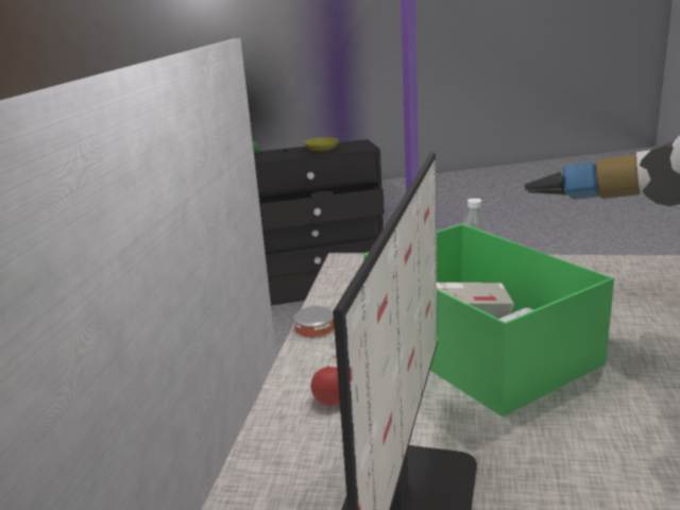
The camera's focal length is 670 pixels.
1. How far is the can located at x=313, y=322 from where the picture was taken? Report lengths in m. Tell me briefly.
The can located at x=313, y=322 appears at a camera distance of 1.36 meters.
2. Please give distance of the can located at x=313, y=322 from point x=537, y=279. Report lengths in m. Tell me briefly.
The 3D distance between the can located at x=313, y=322 and point x=537, y=279 comes to 0.45 meters.
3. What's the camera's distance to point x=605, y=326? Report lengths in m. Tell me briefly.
From where the picture was taken, point x=605, y=326 is about 1.17 meters away.
